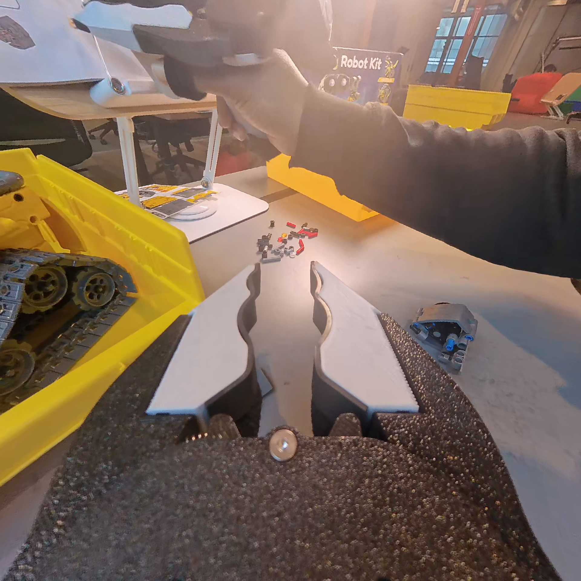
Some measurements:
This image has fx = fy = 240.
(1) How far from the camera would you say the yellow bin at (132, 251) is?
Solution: 21.2 centimeters.
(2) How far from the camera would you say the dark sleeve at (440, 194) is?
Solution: 23.3 centimeters.
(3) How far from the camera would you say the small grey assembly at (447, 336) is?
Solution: 21.8 centimeters.
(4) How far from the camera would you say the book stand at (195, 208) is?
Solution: 39.2 centimeters.
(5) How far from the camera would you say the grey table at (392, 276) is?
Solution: 30.7 centimeters.
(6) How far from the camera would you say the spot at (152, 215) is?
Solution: 17.3 centimeters.
